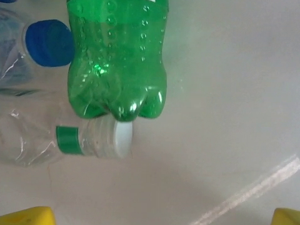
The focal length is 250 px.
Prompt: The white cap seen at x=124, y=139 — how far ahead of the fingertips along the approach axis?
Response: about 10.2 centimetres

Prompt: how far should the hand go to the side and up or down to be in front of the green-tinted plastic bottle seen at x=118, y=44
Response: left: 2.5 centimetres and up: 5.5 centimetres

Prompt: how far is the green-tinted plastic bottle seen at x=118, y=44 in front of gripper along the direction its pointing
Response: about 7.1 centimetres

